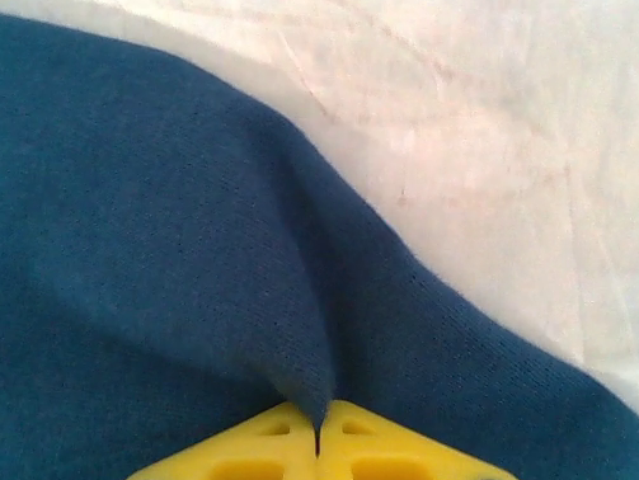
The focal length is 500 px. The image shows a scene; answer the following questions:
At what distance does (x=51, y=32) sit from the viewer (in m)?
0.081

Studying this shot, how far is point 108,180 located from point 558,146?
0.264 ft

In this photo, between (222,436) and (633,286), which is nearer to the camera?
(222,436)

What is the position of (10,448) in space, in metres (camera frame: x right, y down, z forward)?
(-0.057, 0.039, 0.090)

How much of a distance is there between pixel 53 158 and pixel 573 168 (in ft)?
0.304

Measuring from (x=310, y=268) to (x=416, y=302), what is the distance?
20 mm

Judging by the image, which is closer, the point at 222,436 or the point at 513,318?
the point at 222,436

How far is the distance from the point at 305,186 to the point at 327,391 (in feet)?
0.121

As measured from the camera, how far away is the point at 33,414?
9.0 cm

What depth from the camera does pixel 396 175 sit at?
0.090m

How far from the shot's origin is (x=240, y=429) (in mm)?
78

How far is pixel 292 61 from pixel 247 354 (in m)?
0.052

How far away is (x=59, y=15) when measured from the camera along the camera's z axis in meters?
0.082

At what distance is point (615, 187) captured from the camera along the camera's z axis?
0.307 ft

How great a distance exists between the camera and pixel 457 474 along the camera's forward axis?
6.5cm

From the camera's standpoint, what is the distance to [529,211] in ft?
0.306

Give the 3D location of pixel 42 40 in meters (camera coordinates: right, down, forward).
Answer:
(-0.046, -0.033, 0.081)

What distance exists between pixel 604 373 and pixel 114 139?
4.07 inches

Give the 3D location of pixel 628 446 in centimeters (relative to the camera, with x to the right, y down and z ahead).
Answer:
(6.2, 4.2, 10.1)

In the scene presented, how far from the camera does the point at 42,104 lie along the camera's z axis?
0.083 m
